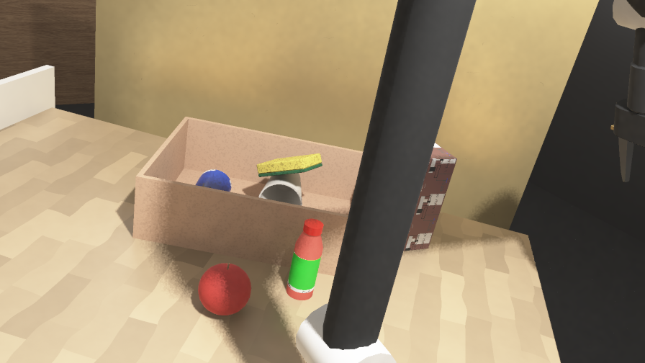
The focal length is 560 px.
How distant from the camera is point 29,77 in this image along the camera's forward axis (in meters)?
1.282

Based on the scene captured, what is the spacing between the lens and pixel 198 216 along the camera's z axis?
94.2 cm

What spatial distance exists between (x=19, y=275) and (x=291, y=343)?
41.5cm

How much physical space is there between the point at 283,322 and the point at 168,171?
16.27 inches

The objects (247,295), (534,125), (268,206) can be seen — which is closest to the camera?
(247,295)

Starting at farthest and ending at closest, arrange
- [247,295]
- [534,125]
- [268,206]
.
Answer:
[534,125], [268,206], [247,295]

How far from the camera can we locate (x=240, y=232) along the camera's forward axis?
37.48 inches

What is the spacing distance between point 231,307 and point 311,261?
0.143 m

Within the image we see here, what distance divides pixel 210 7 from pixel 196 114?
0.297 metres

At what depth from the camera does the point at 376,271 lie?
517mm

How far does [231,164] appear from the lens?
1219mm

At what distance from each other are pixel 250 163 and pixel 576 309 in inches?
73.84

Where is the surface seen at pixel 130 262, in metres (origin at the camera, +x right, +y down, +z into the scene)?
(-0.310, 0.131, 0.906)

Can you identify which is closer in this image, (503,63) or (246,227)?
(246,227)

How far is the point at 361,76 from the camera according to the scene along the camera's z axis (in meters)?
1.423

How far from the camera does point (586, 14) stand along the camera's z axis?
126.1 centimetres

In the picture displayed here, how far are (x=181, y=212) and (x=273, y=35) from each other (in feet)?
2.148

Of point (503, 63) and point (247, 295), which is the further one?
point (503, 63)

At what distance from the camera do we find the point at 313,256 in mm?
867

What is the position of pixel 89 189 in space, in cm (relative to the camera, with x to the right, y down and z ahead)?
(-44.9, 1.6, 108.0)

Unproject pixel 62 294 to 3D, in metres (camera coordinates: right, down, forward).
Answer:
(-0.377, 0.163, 0.811)

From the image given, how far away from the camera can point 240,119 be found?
1.538m
